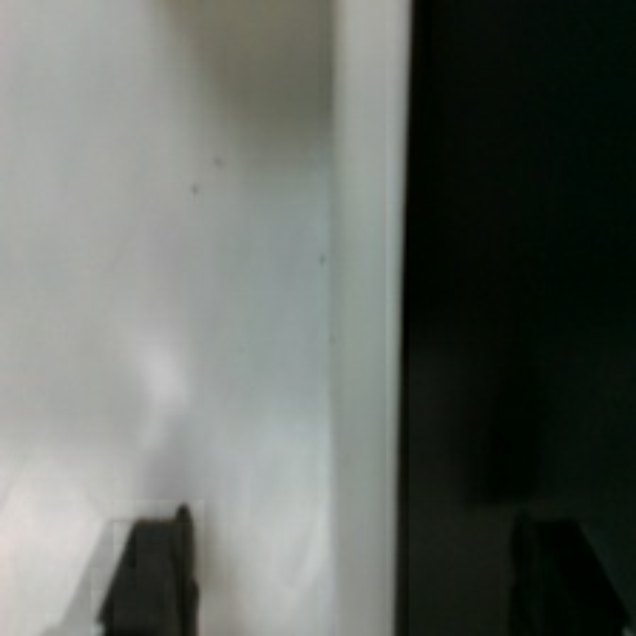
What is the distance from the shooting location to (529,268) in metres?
0.07

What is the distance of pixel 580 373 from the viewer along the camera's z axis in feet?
0.26

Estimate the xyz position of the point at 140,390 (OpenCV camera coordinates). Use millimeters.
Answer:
(-31, 7, 77)

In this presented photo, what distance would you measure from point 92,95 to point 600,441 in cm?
9.2

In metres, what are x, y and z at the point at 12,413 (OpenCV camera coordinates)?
(-0.053, 0.010, 0.077)

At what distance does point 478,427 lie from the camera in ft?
0.26

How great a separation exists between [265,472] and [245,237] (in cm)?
2.6

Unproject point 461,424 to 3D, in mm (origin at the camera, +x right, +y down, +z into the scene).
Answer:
(25, 11, 80)

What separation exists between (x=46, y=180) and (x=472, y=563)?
0.269ft

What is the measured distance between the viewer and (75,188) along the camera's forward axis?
69 millimetres

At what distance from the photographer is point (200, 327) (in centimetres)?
7.6

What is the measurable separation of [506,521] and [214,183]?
6.3cm

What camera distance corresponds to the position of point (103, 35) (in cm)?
6.5

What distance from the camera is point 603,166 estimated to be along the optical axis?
7.5cm

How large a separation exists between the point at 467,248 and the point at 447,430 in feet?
0.06

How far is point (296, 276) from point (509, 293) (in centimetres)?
3.6

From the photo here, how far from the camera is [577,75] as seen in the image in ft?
0.24

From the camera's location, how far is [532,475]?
0.08m
